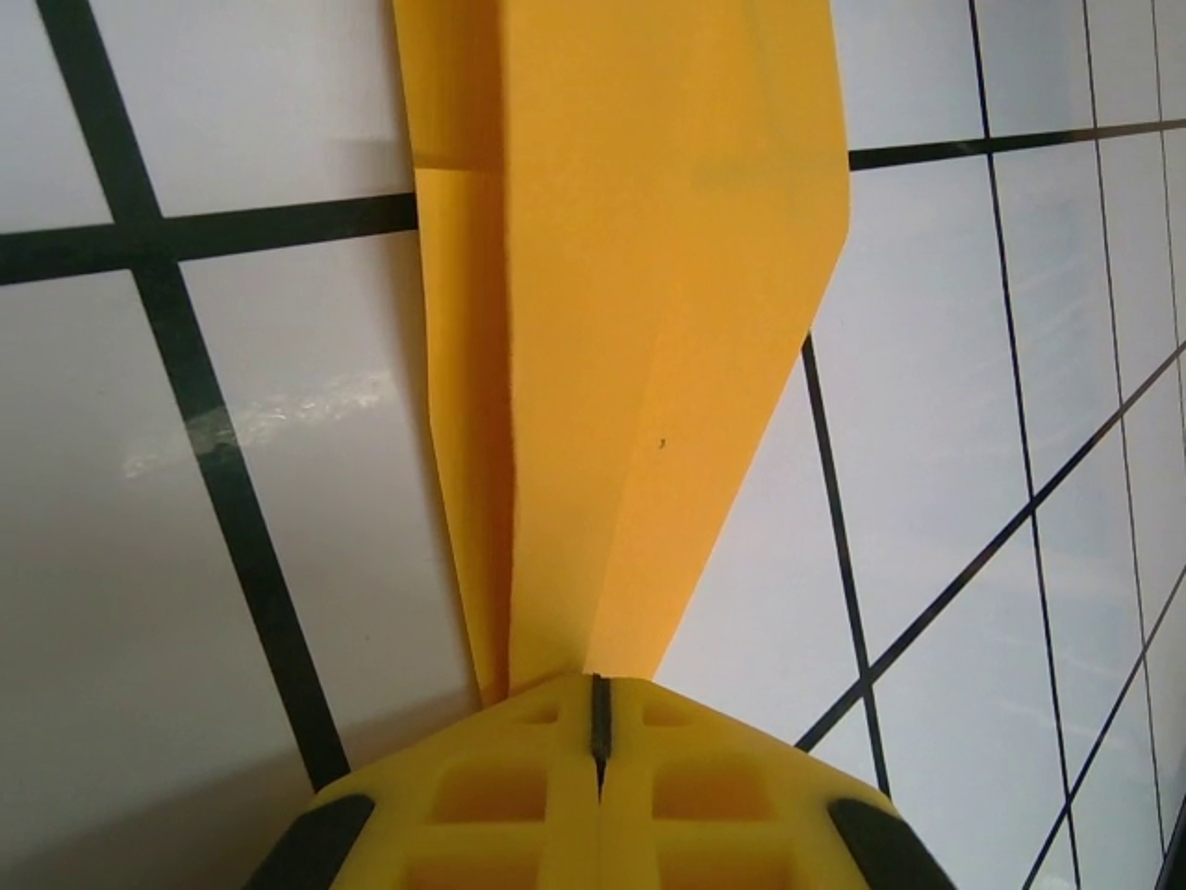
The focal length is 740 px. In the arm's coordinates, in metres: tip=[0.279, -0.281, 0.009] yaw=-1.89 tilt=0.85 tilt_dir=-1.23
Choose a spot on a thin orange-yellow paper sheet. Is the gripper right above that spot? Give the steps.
Thin orange-yellow paper sheet: pixel (673, 156)
Going straight down, the gripper lands at: (576, 707)
Gap right in the image ≈ 0.010 m
Gap up in the image ≈ 0.074 m
Image right, in the arm's axes = (cos(yaw), sin(yaw)) = (cos(-1.89), sin(-1.89)) = (-0.314, -0.949)
Image up, in the arm's axes = (-sin(yaw), cos(yaw)) = (0.949, -0.314)
Move = gap right × image right + gap up × image up = 0.010 × (-0.314, -0.949) + 0.074 × (0.949, -0.314) = (0.067, -0.033) m
Goal = tip + move = (0.279, -0.281) + (0.067, -0.033) = (0.346, -0.314) m
Distance to move = √(0.067² + (-0.033)²) = 0.075 m
Lined up (within 0.02 m)? 0.075 ≥ 0.02, so no
